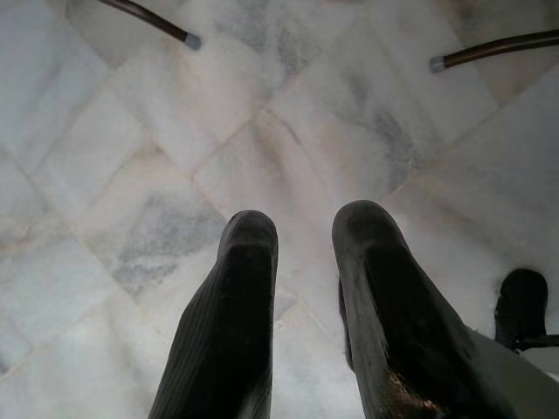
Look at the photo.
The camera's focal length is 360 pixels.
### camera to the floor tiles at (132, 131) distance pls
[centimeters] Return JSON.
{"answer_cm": 71}

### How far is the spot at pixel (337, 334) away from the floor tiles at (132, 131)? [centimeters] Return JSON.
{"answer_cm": 56}

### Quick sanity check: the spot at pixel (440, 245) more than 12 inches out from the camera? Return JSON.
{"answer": true}

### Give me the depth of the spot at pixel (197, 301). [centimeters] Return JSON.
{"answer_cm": 7}

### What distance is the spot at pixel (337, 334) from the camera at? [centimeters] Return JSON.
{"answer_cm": 64}

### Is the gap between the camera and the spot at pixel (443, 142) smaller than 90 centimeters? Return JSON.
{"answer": true}

